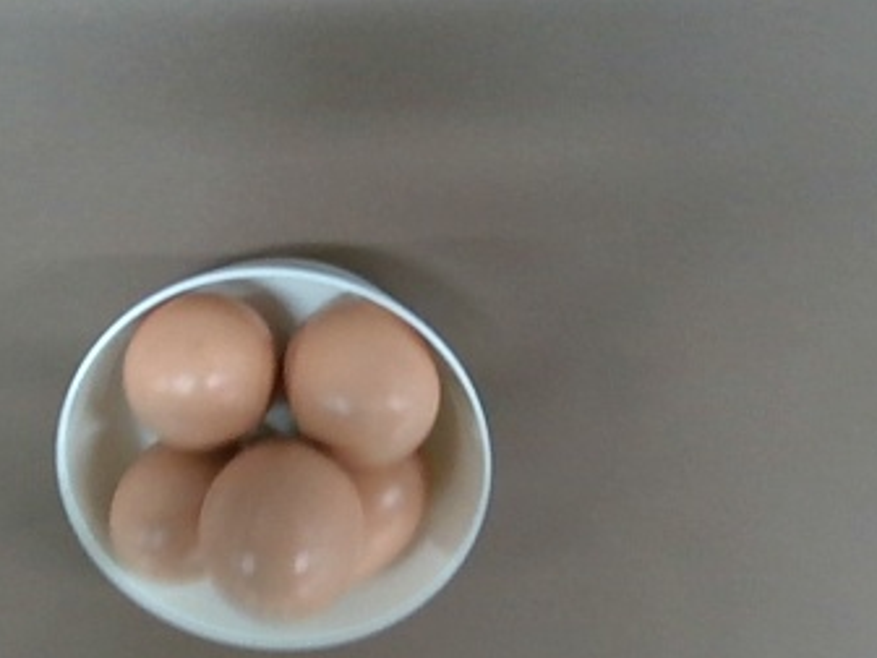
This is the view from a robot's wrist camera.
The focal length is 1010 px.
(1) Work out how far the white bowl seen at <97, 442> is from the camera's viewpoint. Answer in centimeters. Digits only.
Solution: 29.1
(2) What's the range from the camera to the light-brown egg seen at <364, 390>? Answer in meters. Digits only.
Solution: 0.263
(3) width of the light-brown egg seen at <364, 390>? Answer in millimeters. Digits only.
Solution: 45
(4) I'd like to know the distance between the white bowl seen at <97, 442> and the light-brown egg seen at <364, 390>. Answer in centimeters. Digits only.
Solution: 8.3
